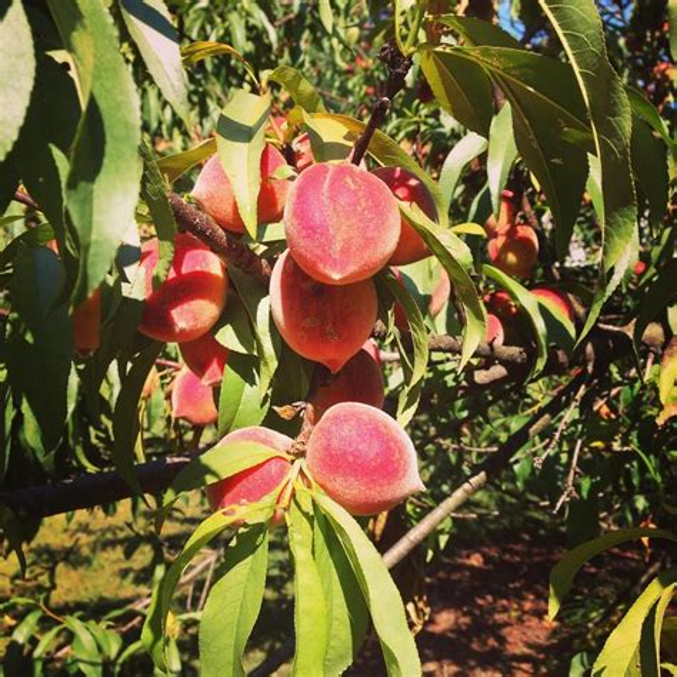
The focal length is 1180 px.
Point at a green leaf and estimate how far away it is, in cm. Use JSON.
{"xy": [42, 340], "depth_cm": 61.2}
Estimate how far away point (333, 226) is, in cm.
60.8
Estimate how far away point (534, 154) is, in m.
0.66
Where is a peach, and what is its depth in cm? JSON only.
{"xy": [322, 313], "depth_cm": 63.8}
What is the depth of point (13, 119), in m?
0.46
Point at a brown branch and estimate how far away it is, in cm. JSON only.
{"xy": [384, 100], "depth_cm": 58.9}
